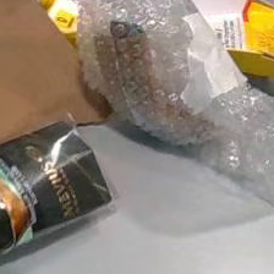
Prompt: From the camera, how far is the bubble wrap at pixel 161,69?
Response: 0.235 metres.

Prompt: From the camera, how far is the surface at 47,254?
Response: 0.203 metres.

Prompt: From the camera, how far is the surface at 224,262?
Response: 0.219 metres.

